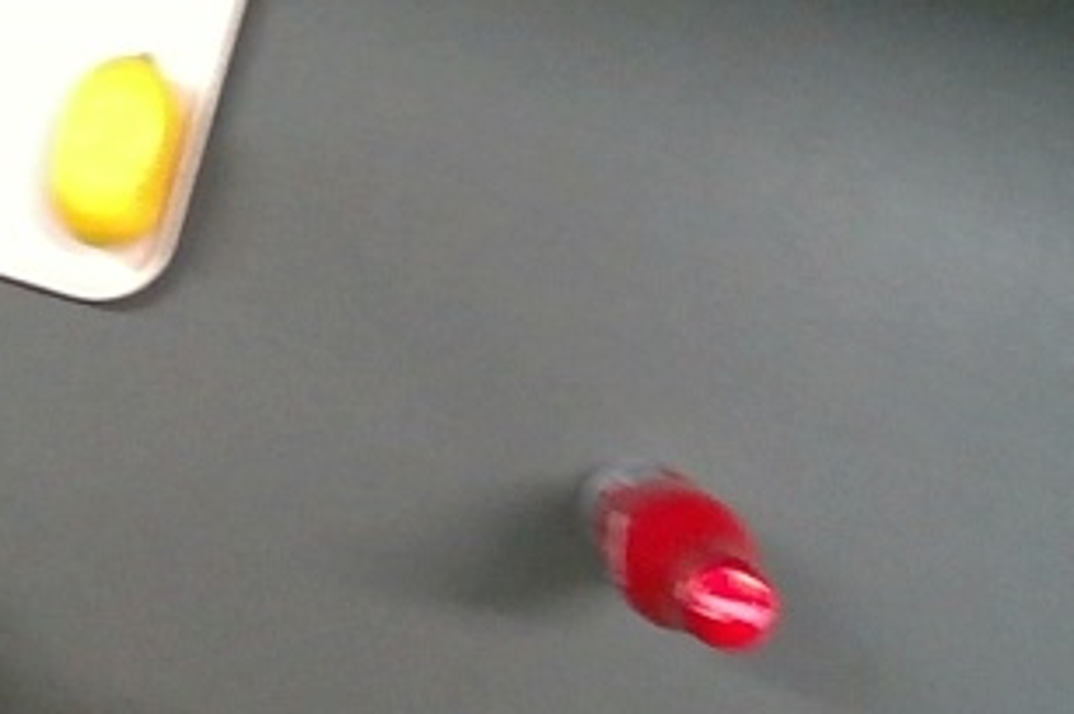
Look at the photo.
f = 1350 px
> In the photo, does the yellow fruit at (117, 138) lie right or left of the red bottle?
left
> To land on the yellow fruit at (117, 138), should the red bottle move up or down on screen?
up
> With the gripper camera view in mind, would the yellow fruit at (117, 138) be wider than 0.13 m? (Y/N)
N
